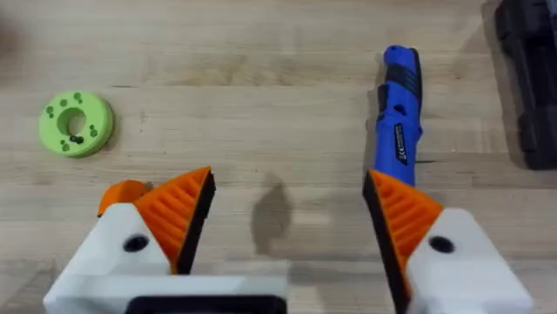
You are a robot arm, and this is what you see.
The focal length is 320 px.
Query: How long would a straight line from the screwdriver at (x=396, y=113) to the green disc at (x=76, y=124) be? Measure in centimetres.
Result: Looks like 41.6 centimetres.
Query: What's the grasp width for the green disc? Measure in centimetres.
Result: 9.3 centimetres or so.
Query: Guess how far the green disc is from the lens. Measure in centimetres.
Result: It's about 42.6 centimetres away.
